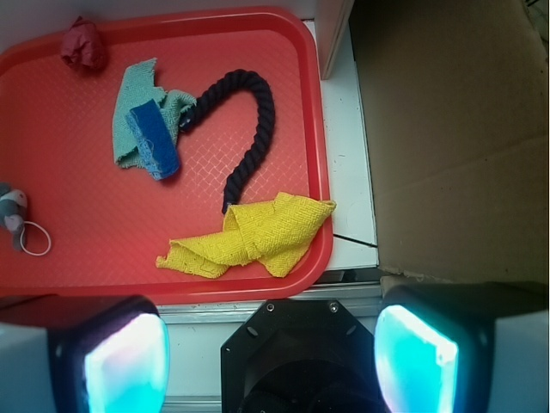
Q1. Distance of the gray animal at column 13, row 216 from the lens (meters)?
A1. 0.305 m

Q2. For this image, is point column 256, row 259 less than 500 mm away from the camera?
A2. yes

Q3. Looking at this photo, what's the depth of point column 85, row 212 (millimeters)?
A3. 317 mm

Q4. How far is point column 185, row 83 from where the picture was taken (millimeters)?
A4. 327 mm

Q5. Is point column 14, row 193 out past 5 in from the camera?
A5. yes

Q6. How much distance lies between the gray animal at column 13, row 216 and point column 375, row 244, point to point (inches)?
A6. 16.3 in

